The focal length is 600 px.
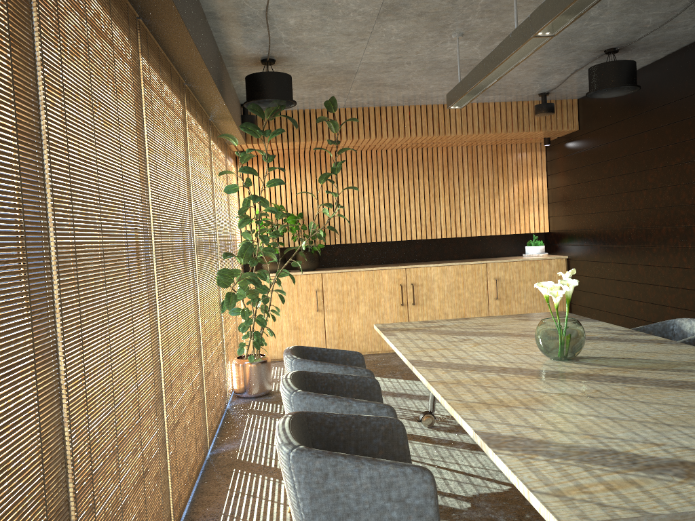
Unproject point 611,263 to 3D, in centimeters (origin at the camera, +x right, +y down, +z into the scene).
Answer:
(342, 4, 780)

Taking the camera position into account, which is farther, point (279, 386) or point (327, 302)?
point (327, 302)

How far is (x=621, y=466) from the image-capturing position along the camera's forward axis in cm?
202

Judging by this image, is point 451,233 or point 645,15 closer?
point 645,15

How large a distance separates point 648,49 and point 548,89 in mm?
1626

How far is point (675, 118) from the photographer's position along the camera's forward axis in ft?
20.8

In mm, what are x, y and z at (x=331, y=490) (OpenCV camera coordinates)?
(-63, 903, 2366)

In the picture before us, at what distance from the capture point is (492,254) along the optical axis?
32.1ft

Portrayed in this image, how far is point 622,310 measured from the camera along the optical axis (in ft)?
25.0

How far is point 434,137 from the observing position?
27.5ft

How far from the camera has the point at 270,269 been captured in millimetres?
8833

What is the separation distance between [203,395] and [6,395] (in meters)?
3.32

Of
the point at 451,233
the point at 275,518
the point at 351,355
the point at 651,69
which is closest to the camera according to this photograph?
the point at 275,518

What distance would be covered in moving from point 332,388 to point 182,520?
4.20ft

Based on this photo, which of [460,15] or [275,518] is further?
[460,15]

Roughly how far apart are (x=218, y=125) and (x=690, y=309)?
542 cm

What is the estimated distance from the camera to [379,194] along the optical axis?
9.38 metres

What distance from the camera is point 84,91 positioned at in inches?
96.6

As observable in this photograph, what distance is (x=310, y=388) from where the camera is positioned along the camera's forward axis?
381 cm

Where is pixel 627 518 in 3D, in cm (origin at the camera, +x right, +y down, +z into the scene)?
(78, 72, 167)

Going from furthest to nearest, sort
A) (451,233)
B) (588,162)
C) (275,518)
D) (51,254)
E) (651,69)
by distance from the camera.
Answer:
1. (451,233)
2. (588,162)
3. (651,69)
4. (275,518)
5. (51,254)

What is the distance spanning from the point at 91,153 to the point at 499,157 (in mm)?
7933

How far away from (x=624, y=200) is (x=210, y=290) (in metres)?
5.11
